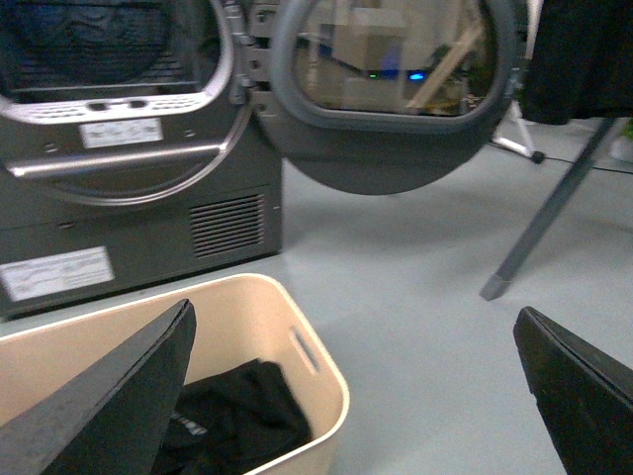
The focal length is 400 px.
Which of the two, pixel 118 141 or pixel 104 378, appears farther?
pixel 118 141

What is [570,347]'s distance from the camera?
8.2cm

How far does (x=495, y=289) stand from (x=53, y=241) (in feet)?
3.246

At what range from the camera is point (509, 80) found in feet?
2.404

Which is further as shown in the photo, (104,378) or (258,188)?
(258,188)

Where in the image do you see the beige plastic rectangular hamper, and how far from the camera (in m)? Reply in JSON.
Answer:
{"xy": [320, 381], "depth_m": 0.468}

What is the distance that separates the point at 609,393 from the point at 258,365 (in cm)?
54.2

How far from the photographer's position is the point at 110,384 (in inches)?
2.70

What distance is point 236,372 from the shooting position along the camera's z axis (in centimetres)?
56.7

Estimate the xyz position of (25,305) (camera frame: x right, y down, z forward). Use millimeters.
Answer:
(-587, 125, 789)

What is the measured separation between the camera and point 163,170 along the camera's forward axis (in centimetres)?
78.8

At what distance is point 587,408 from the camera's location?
0.249 ft

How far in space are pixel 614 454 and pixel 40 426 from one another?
0.318ft

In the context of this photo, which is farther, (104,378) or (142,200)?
(142,200)

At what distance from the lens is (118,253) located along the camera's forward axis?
2.731 ft

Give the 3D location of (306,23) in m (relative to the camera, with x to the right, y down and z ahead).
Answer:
(-0.016, -0.364, 0.649)

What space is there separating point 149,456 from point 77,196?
0.788 m

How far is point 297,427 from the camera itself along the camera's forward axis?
20.17 inches
